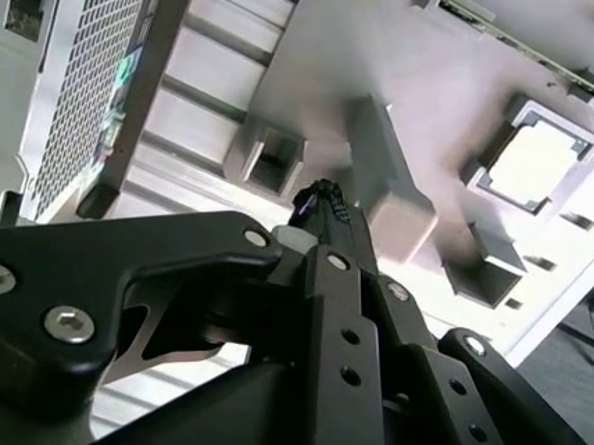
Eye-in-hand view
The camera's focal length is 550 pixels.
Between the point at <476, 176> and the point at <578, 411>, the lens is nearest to the point at <476, 176>.
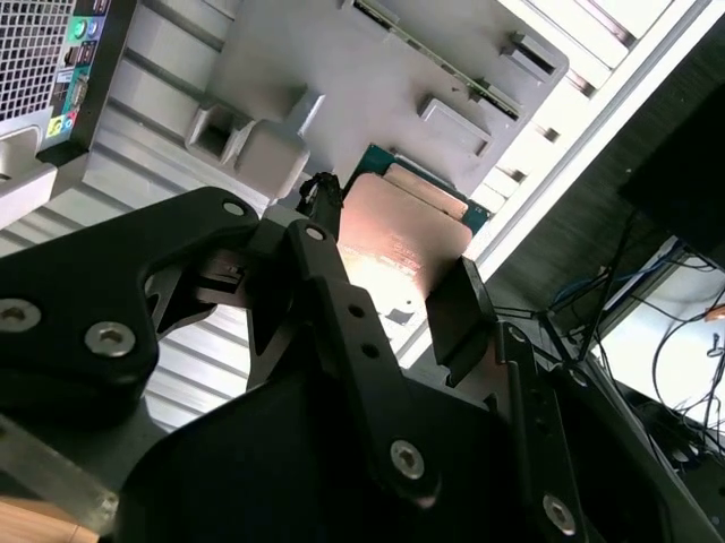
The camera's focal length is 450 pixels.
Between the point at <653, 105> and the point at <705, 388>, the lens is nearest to the point at <653, 105>.
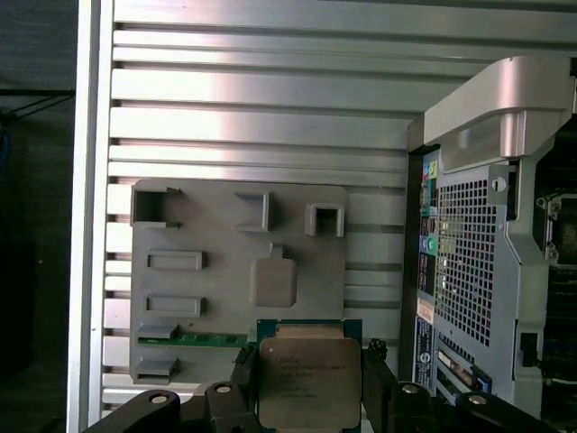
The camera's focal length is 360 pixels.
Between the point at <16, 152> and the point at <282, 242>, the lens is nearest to the point at <282, 242>.
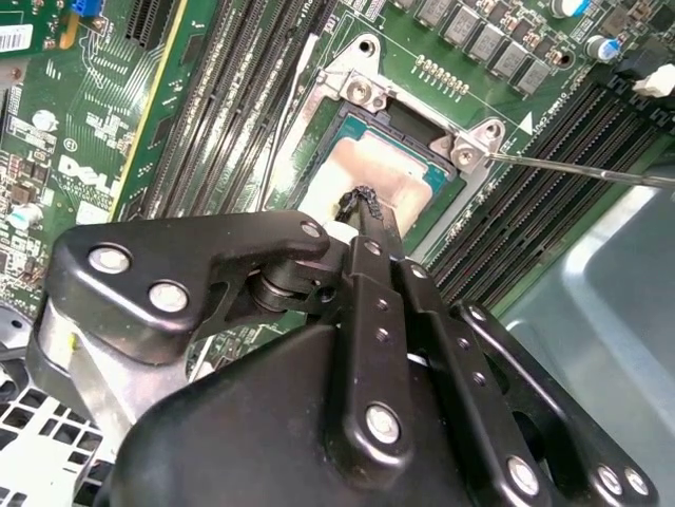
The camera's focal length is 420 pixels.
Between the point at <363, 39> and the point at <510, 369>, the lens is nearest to the point at <510, 369>.
